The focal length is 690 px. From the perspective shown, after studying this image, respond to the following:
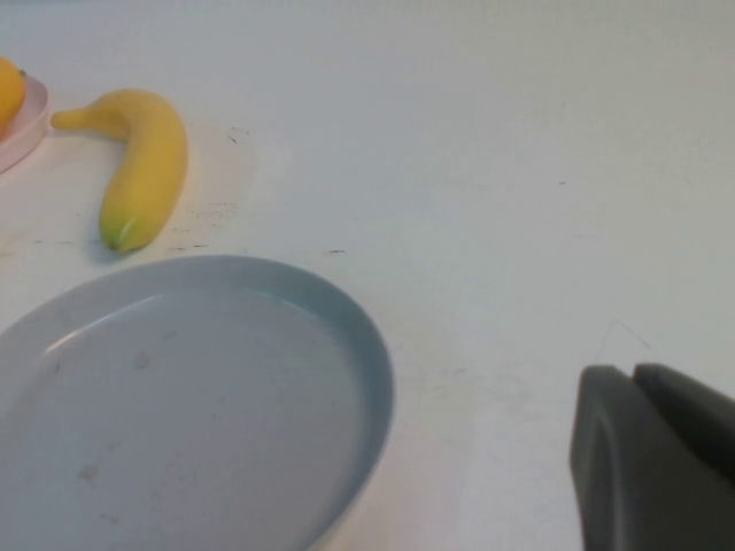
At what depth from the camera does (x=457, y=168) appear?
1.316ft

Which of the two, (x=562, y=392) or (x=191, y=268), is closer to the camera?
(x=562, y=392)

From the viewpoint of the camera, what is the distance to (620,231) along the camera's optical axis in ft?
1.14

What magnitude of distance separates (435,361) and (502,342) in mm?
30

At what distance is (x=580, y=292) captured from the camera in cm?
31.5

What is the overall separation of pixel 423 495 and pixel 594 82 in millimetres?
336

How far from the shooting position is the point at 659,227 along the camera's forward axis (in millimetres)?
346

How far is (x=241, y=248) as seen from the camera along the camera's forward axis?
0.36 metres

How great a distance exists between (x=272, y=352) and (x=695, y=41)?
1.318 feet

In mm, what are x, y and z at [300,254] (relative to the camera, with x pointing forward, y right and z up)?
(350, -33, 18)

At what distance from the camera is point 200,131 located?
1.499 feet

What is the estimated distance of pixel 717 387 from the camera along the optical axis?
0.27m

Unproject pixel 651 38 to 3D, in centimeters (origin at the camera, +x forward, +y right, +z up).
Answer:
(51.4, 20.9, 18.5)

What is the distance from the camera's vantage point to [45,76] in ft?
1.77

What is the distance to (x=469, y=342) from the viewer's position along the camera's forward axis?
29.6 centimetres

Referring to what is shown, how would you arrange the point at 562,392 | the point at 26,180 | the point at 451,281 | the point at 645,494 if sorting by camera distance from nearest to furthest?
the point at 645,494 → the point at 562,392 → the point at 451,281 → the point at 26,180

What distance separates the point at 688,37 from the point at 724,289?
28.3cm

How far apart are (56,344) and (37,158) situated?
186 mm

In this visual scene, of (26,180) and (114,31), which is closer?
(26,180)

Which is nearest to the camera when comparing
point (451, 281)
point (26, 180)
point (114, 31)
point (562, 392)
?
point (562, 392)

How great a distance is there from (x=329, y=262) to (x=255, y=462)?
0.387 feet

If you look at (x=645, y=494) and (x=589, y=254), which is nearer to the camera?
(x=645, y=494)

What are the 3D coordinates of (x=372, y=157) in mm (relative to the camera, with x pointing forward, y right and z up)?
(417, 4, 79)
